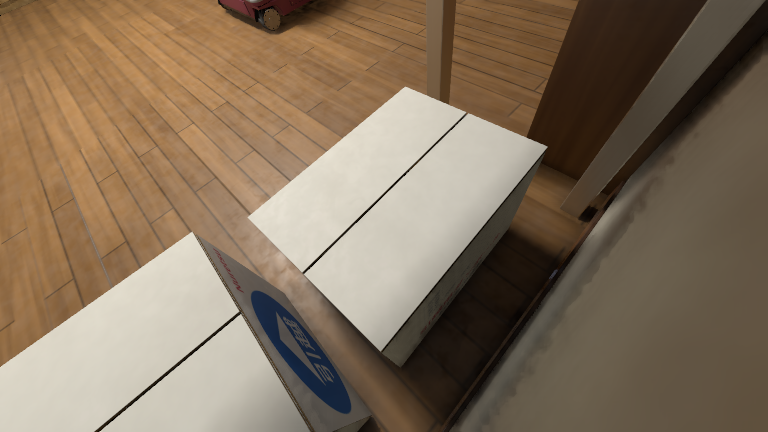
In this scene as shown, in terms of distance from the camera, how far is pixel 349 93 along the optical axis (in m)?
1.048

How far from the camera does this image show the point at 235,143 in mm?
987

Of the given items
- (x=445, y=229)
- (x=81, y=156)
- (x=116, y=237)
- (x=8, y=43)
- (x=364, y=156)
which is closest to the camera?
(x=445, y=229)

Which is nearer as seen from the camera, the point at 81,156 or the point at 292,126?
the point at 292,126

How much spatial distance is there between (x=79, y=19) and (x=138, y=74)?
45.11 inches

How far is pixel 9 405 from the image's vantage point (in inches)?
12.55

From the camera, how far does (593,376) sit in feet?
0.498

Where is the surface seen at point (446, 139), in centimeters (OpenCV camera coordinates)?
(10.9, -13.3, 49.4)

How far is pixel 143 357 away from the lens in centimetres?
32.6

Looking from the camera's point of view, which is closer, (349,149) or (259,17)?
(349,149)

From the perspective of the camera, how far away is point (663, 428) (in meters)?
0.088

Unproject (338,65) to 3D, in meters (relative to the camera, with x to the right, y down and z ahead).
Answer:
(-0.185, -0.612, 1.156)

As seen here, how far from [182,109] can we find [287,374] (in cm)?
123.8

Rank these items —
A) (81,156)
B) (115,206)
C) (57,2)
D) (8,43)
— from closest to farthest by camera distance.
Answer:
(115,206)
(81,156)
(8,43)
(57,2)

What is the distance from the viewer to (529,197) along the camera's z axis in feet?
2.362

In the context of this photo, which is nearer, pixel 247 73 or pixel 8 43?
pixel 247 73

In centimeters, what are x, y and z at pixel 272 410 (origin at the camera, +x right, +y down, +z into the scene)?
(-11.0, 19.3, 28.2)

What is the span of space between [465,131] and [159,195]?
0.952 m

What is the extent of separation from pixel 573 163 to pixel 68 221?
1485 millimetres

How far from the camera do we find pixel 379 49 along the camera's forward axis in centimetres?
117.7

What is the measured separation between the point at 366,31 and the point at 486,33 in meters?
0.515

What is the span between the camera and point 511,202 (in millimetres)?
483

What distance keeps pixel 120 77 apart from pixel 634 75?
194.8 cm
